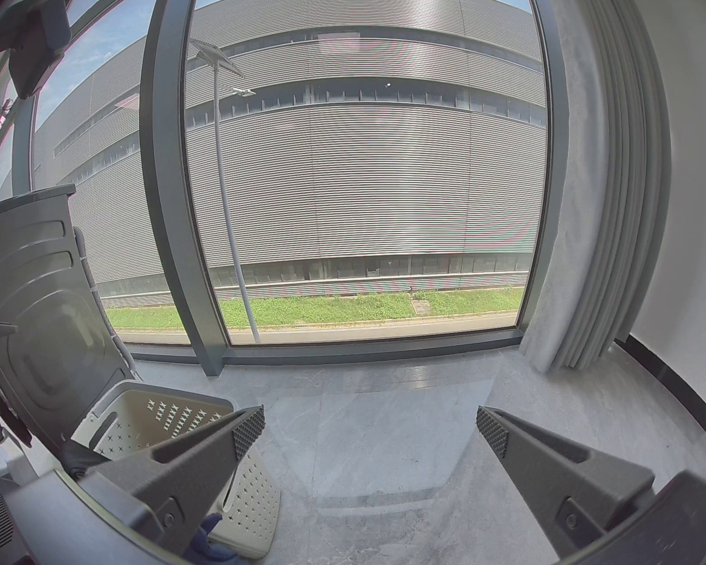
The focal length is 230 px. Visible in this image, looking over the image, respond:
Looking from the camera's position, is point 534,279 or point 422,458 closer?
point 422,458

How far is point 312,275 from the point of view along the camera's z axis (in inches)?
35.13

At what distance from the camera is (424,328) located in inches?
39.39

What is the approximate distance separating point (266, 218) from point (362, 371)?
0.70 meters

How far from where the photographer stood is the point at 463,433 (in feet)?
1.89

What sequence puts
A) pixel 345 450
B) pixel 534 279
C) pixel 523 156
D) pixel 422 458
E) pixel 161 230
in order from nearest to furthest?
pixel 422 458 < pixel 345 450 < pixel 161 230 < pixel 523 156 < pixel 534 279

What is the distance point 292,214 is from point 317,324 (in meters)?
0.47

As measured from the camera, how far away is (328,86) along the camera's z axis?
625 mm

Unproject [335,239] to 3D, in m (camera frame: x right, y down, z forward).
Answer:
(-0.064, -0.159, 0.840)

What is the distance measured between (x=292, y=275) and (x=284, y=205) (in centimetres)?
26.6

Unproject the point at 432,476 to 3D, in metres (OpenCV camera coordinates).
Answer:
(0.210, 0.518, 0.470)

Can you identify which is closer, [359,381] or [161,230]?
[161,230]

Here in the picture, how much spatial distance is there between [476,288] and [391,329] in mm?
420

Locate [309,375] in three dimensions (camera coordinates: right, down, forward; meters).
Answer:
(-0.181, 0.376, 0.883)

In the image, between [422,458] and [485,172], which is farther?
[485,172]

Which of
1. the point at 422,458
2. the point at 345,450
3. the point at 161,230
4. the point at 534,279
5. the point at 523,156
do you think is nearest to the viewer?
the point at 422,458

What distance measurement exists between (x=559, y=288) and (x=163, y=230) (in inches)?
54.59

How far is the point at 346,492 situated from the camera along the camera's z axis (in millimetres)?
454

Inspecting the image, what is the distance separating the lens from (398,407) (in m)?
0.71

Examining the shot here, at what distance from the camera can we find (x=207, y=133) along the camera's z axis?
66.8 cm

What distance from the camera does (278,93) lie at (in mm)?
627

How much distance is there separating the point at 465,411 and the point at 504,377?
0.26 meters

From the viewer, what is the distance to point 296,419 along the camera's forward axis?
68.3 cm
